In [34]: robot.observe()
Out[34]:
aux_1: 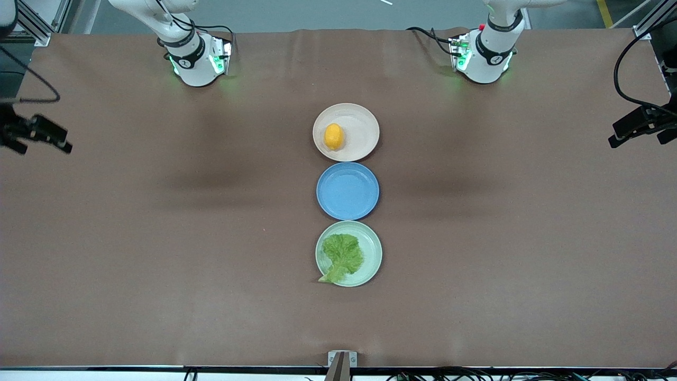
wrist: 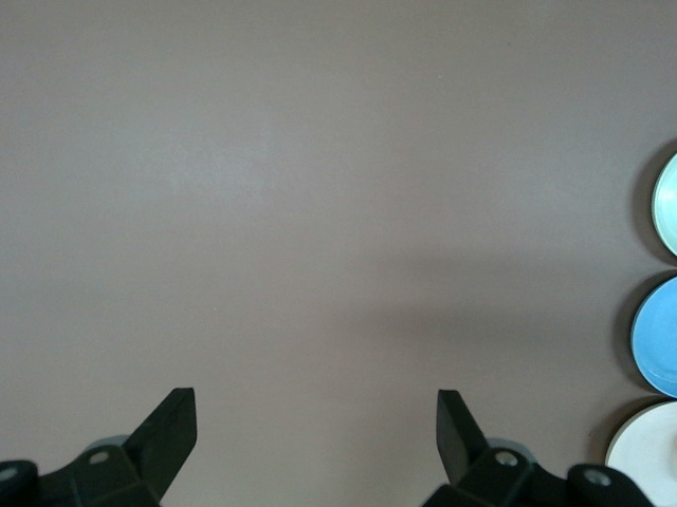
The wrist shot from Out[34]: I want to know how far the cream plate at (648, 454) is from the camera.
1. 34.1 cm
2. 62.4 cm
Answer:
2
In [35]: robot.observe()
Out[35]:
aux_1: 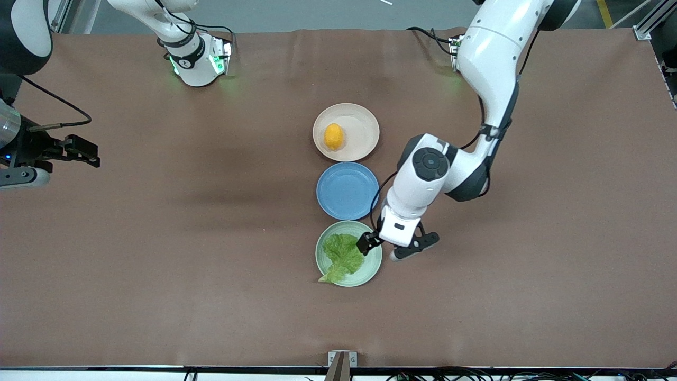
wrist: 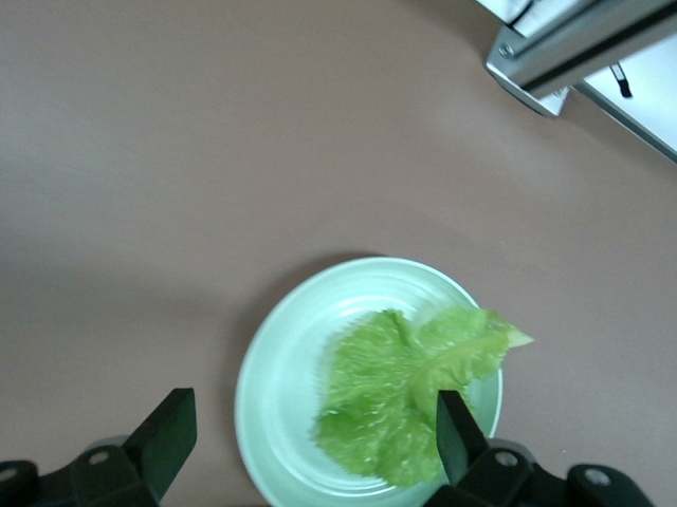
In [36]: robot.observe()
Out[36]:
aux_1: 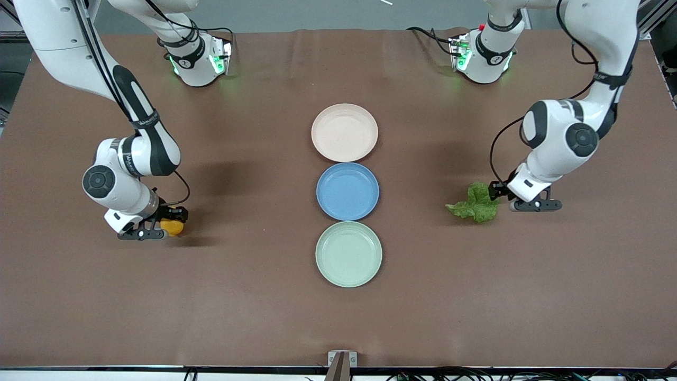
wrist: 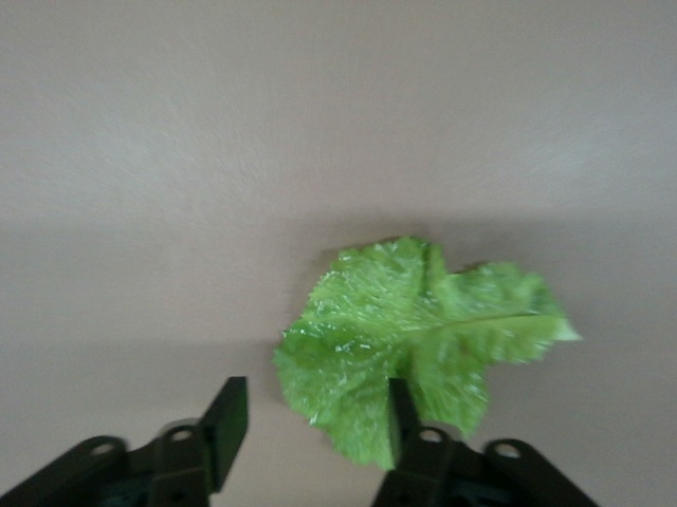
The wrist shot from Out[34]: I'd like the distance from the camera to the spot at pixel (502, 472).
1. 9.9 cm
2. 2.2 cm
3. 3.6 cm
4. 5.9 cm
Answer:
1
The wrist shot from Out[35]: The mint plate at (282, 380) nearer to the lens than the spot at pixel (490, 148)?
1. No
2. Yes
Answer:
2
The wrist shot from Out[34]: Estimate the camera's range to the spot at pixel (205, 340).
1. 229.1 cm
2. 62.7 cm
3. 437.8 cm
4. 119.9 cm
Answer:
2
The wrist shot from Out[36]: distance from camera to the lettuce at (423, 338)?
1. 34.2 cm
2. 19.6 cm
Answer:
2
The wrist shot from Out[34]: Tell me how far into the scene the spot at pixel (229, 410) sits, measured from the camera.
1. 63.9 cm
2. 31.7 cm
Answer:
1
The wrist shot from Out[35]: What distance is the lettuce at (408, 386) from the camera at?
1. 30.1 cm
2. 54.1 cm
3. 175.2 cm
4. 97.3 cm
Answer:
1
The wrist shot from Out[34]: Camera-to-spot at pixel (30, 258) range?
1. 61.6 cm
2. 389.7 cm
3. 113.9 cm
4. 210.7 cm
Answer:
1
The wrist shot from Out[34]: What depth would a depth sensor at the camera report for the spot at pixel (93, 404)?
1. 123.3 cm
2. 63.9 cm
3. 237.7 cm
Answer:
2
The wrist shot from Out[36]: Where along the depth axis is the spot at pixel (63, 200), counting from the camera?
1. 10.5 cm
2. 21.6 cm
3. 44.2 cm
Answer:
2
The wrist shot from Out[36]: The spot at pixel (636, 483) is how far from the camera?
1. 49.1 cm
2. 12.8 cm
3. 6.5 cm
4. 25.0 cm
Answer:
4
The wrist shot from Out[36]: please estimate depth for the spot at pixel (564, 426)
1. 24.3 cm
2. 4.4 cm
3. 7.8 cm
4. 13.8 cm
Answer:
1
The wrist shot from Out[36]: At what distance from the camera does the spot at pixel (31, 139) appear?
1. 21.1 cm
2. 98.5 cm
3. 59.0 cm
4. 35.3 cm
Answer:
1
